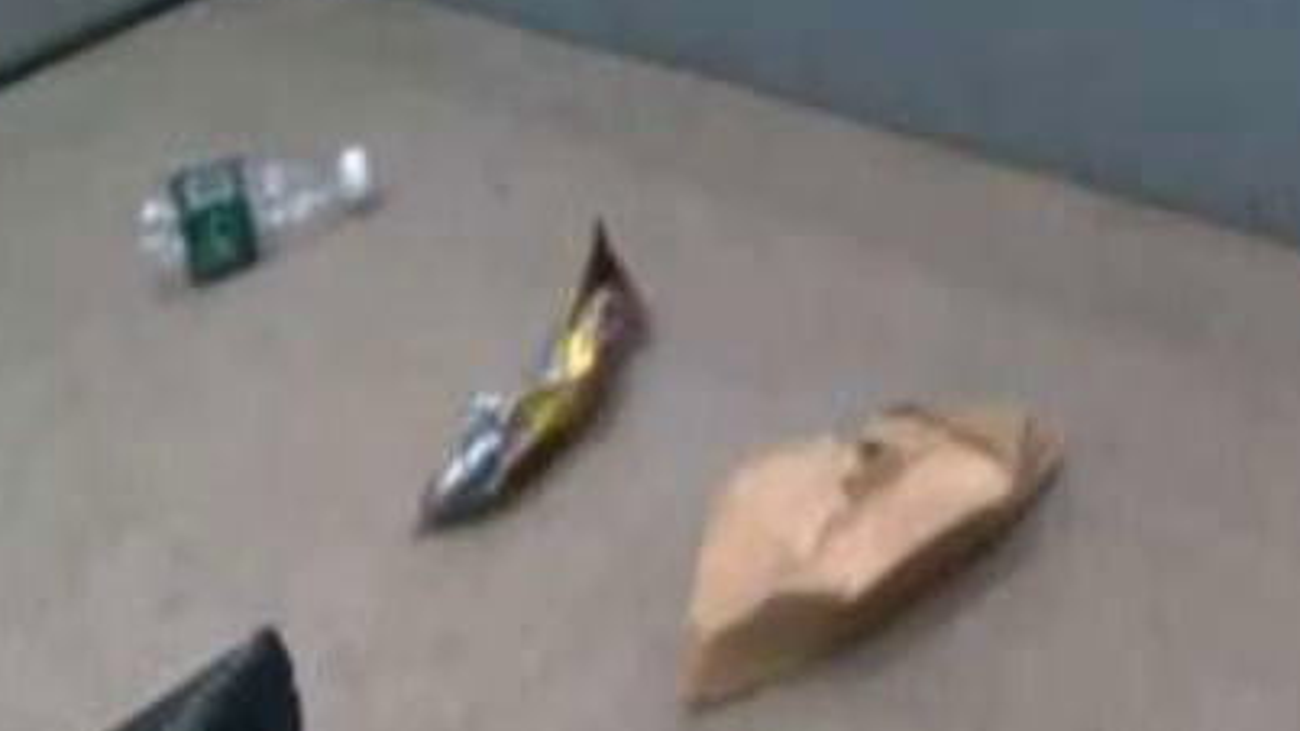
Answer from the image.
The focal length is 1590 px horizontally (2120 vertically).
Q1. which one is more distant the small bottle or the brown paper bag at x=826, y=535
A1. The small bottle

Q2. I'd like the real length of the brown paper bag at x=826, y=535, please. (Unit: millimeters)
A2. 182 mm

